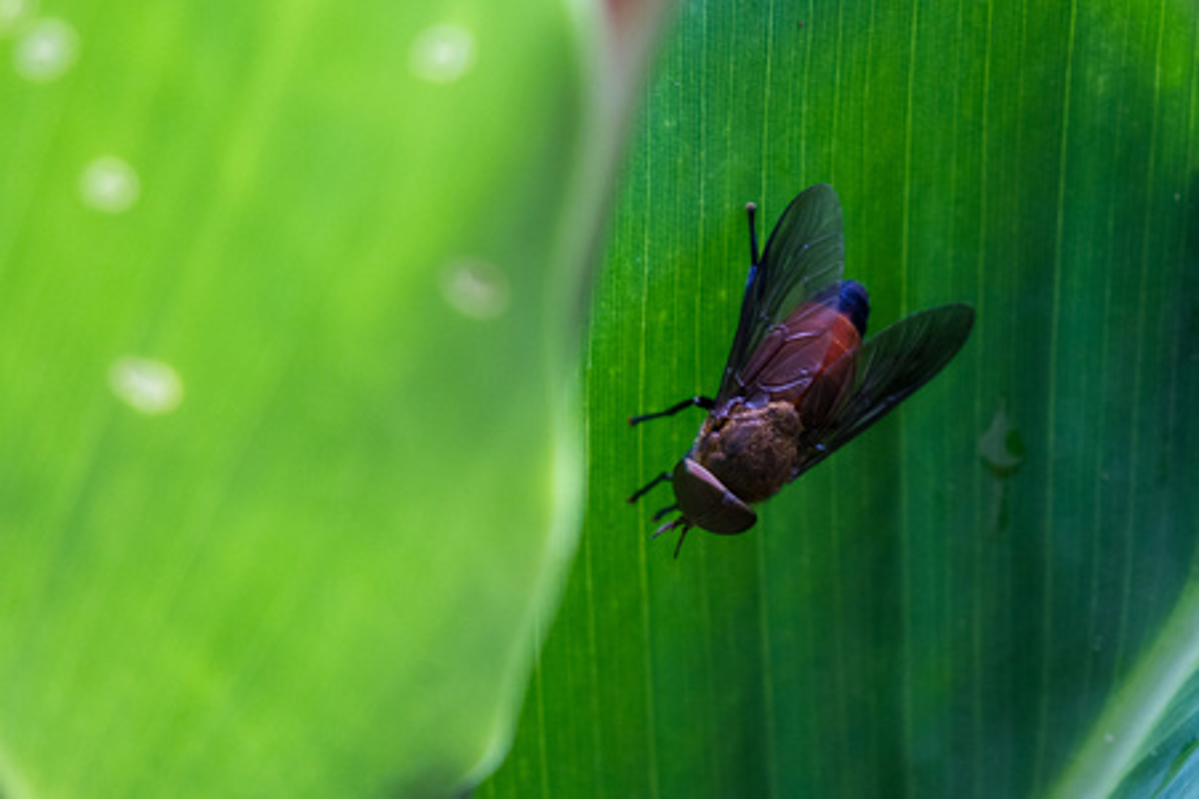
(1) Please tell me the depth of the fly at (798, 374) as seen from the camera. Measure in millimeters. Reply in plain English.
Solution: Along the camera's viewing axis, the fly at (798, 374) is 109 millimeters out.
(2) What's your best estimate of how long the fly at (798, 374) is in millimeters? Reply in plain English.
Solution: The physical length of the fly at (798, 374) comes to roughly 19 millimeters.
